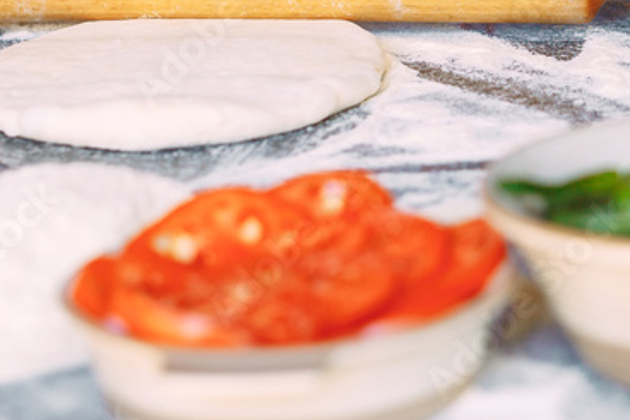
**Question:** What is the depth value of the surface at 315,355?
**Answer:** Approx. 56.3 centimeters.

**Question:** what depth is the surface at 387,287 at
**Answer:** Approx. 59.0 centimeters.

**Question:** Which one is less deep in the scene, the bowl of red tomato sauce located at 291,316 or the raw dough located at 175,81?
**Answer:** The bowl of red tomato sauce.

**Question:** What's the distance to the surface at 264,288 from the camera position?
**Answer:** Approx. 59.6 centimeters.

**Question:** Compute the depth of the surface at 435,258 in camera coordinates.
**Answer:** Approx. 60.9 centimeters.

